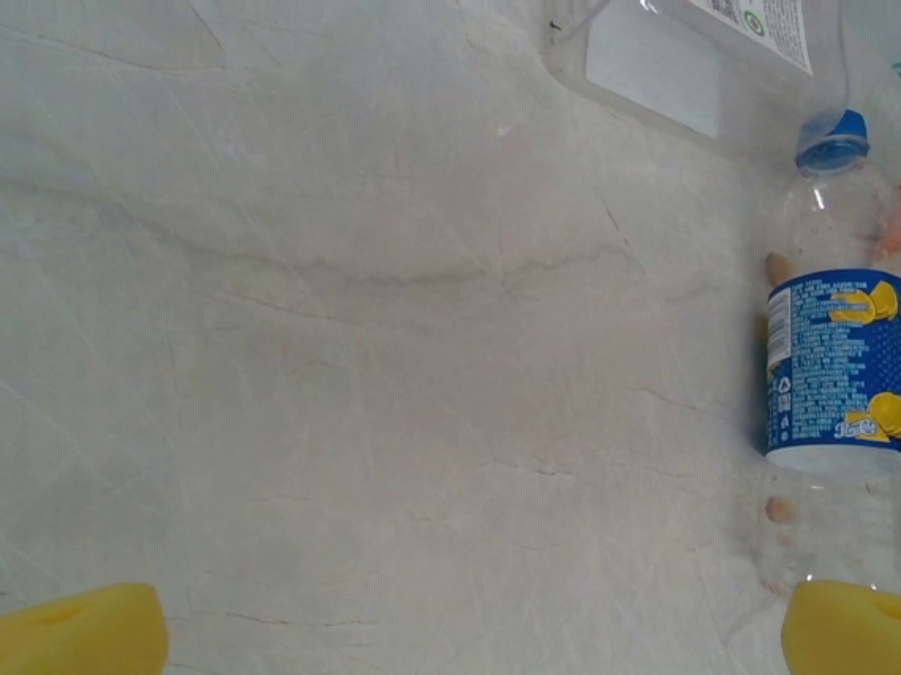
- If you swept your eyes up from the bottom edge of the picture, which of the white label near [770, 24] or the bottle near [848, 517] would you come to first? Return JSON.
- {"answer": "the bottle"}
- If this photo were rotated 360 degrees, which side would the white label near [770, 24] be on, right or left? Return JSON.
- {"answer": "right"}
